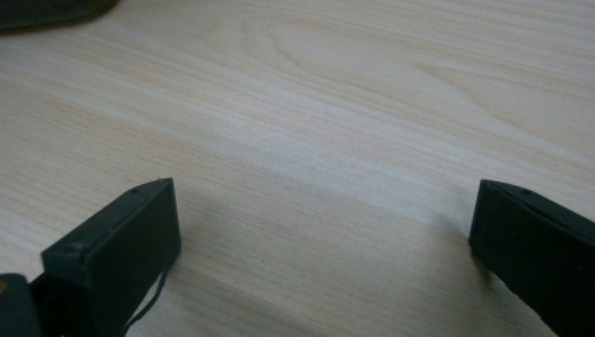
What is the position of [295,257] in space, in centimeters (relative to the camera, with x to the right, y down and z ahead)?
(0.0, 2.8, 9.6)

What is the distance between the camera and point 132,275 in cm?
6.2

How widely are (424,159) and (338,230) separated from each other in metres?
0.04

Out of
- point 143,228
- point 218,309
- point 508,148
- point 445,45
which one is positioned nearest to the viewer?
point 143,228

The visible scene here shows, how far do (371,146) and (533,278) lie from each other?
6.2cm

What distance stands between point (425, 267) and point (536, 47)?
0.12 m

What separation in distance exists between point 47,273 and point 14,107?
0.11 metres

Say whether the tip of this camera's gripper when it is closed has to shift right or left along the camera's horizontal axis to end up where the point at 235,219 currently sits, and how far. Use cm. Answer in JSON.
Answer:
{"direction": "left", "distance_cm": 2.9}

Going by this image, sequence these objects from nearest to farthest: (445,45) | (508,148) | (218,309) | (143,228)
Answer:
1. (143,228)
2. (218,309)
3. (508,148)
4. (445,45)

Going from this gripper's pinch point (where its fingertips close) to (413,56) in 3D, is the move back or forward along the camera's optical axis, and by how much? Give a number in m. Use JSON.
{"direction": "forward", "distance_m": 0.023}

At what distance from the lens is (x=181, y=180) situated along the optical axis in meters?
0.11

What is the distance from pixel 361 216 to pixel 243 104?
2.51 inches

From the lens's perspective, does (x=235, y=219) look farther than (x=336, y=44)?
No

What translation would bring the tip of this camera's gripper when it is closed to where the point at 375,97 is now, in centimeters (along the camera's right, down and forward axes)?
(2.3, -3.5, 1.2)

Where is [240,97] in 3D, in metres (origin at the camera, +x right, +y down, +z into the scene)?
(-0.023, -0.029, 0.125)

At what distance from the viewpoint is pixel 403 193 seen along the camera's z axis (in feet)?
0.35

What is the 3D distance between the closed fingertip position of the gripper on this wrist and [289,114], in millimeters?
31

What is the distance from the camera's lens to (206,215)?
0.334 feet

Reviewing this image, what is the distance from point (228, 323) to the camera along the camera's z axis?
8.7cm

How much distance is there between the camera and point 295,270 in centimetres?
9.4

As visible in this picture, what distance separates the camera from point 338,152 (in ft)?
0.37

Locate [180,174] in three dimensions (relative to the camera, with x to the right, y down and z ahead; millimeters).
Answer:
(-42, 2, 109)

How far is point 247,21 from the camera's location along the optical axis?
146mm

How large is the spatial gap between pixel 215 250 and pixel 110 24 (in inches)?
4.92

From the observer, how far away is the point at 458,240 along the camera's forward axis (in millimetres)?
98

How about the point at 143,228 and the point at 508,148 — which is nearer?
the point at 143,228

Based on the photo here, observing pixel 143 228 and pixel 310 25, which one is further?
pixel 310 25
